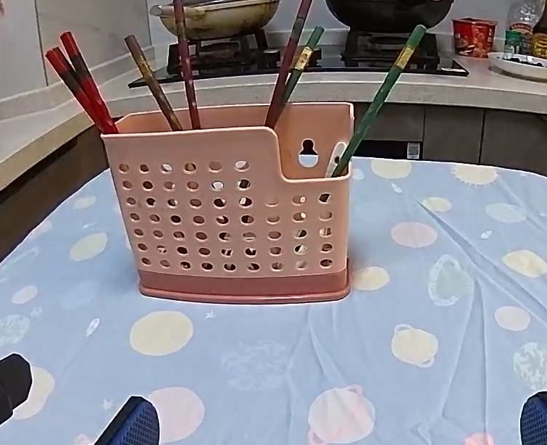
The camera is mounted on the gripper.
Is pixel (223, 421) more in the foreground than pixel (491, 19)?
yep
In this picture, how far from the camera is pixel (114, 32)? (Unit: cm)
Somewhere near 118.2 cm.
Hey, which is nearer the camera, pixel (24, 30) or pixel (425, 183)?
Pixel (425, 183), I think.
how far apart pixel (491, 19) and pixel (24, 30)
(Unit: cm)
About 128.8 cm, straight-line.
